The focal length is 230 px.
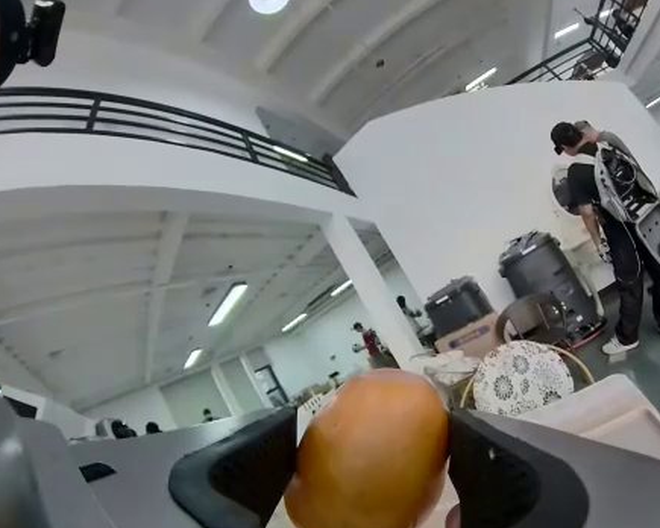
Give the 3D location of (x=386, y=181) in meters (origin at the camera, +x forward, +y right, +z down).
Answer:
(2.942, 0.718, -1.112)

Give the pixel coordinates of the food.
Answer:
(370, 462)

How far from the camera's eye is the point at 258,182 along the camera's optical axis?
5.871 ft

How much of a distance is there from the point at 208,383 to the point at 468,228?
590.7 centimetres

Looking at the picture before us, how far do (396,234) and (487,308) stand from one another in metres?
1.482

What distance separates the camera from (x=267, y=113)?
3.498m

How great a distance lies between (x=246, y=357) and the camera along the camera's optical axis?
16.770ft

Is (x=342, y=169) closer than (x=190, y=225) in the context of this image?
No

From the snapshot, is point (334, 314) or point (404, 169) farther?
point (334, 314)

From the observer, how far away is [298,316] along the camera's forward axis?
17.554 feet

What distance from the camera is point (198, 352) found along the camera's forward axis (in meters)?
3.853

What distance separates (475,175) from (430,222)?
0.767 metres

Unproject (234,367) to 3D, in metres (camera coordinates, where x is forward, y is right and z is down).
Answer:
(5.023, -2.359, 2.409)

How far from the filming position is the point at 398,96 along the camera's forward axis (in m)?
5.304

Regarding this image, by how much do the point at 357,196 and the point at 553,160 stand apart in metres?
2.472

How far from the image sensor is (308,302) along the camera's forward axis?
538.9 centimetres

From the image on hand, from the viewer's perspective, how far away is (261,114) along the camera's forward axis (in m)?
3.545
